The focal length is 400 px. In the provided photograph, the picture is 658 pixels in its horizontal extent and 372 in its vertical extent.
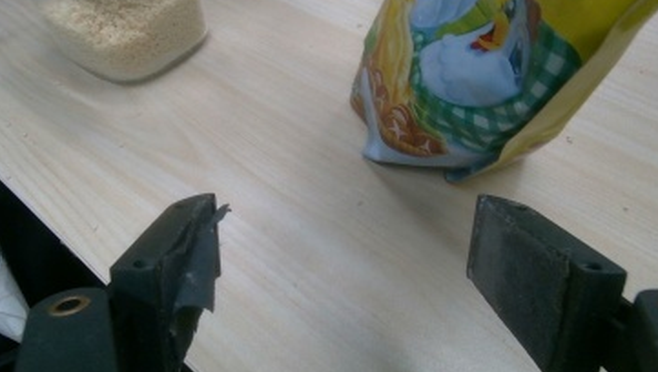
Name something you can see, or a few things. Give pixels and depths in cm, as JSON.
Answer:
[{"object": "yellow pouch", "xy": [485, 62], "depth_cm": 12.0}]

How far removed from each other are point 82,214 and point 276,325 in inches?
3.82

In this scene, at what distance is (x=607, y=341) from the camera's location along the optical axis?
6.9 cm

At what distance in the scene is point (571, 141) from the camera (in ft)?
0.64

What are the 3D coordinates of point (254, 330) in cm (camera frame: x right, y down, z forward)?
(-2.6, 5.1, 13.8)

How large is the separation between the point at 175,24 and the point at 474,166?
165 millimetres

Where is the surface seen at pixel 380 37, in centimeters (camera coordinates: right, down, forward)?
(2.1, -6.0, 16.3)

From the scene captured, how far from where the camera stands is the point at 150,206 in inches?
6.53

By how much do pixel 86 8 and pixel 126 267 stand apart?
0.18 meters

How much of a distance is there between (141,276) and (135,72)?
17.4 cm

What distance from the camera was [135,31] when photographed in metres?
0.19

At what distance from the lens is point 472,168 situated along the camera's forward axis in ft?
0.51

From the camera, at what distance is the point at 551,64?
9.8 centimetres

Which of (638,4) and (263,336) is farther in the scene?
(263,336)

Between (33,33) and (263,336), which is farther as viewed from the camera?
(33,33)

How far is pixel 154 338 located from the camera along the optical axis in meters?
0.07

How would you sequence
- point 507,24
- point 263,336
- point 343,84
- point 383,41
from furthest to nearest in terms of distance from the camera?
point 343,84 → point 383,41 → point 263,336 → point 507,24

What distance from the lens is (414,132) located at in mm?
149
